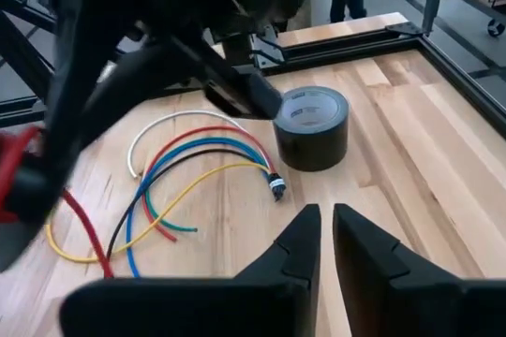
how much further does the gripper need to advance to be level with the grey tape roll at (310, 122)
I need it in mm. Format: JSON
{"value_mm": 307}
